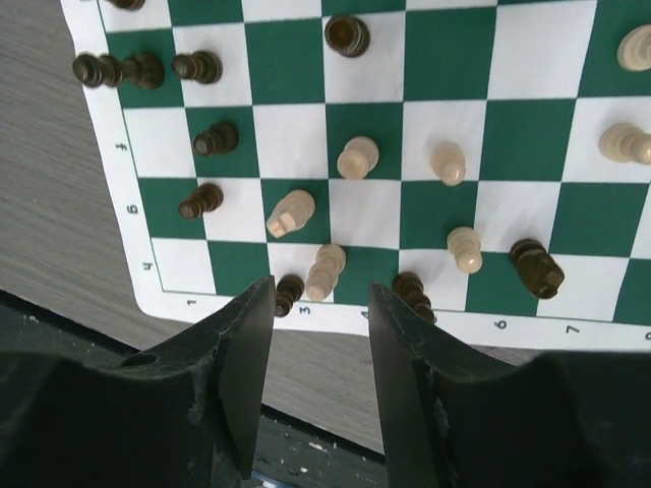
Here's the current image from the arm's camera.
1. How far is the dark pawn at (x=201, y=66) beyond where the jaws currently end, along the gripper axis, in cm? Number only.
9.4
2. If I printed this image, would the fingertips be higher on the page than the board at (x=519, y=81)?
no
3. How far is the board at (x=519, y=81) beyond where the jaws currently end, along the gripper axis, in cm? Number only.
8.2
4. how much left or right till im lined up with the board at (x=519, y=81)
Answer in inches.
right 3.4
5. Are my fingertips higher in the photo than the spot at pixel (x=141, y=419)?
yes
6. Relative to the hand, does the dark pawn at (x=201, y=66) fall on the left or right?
left
